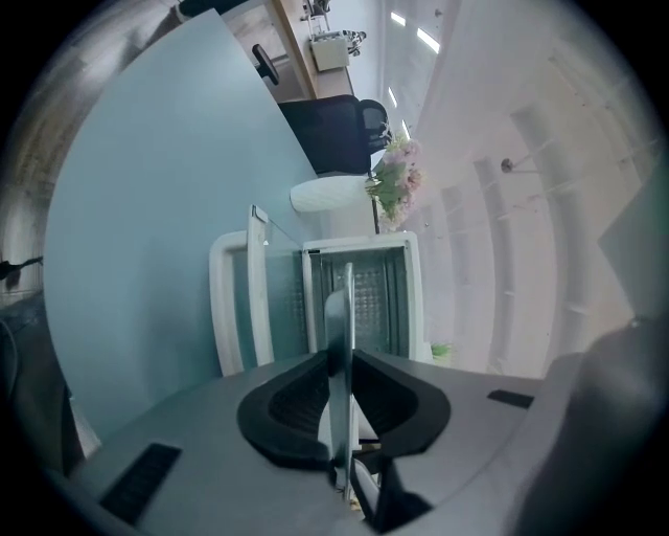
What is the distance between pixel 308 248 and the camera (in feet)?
1.13

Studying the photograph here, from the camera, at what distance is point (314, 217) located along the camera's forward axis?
52.6 cm

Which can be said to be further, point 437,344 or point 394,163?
point 437,344

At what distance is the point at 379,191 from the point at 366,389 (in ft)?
1.11

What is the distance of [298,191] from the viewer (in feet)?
1.10

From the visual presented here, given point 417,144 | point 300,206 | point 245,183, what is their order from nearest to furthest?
point 245,183 → point 417,144 → point 300,206

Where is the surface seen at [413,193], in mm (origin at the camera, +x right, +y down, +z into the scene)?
(158, -163, 285)

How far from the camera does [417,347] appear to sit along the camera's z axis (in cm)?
29.5

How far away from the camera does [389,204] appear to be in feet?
0.99

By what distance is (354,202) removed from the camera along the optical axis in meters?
0.34

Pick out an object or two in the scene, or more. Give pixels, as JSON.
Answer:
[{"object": "tray", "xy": [340, 309]}, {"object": "lowered oven door", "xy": [232, 305]}]

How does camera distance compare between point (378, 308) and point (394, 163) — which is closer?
point (394, 163)

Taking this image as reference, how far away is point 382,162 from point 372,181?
4.5 centimetres

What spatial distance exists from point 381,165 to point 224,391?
1.255 ft

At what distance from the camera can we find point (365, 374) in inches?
3.31

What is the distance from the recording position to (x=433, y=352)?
1.194ft

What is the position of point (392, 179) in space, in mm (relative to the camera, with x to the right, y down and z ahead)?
(108, -179, 268)

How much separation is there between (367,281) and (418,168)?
382 mm
